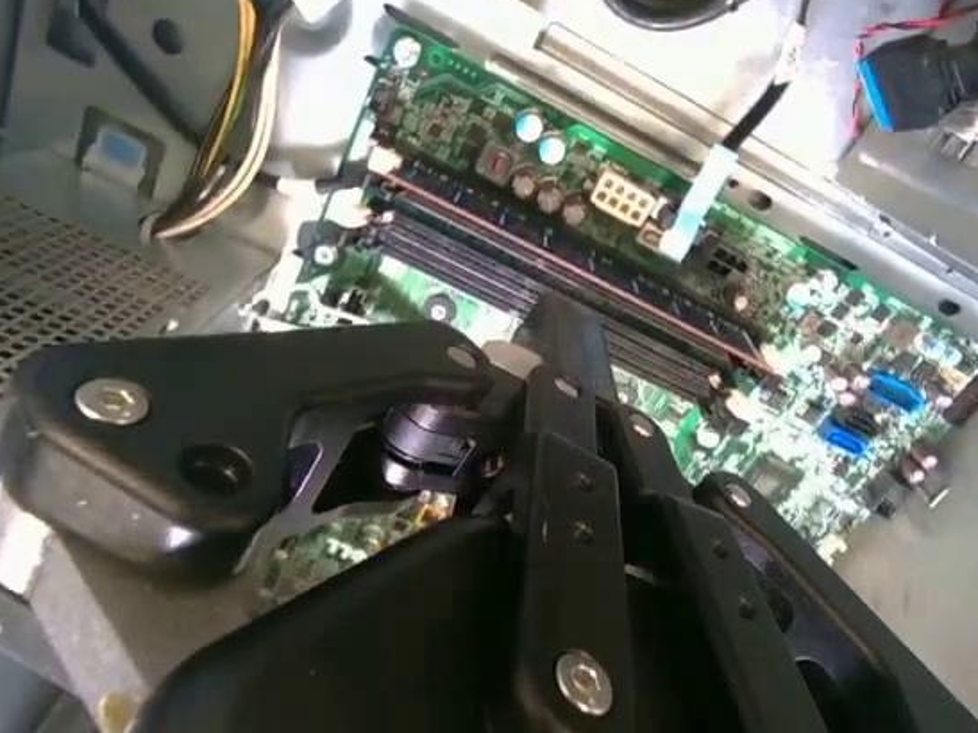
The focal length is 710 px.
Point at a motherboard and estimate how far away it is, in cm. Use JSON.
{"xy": [785, 374], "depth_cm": 26.2}
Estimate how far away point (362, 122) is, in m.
0.222
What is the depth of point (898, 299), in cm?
25.2
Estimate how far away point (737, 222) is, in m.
0.237
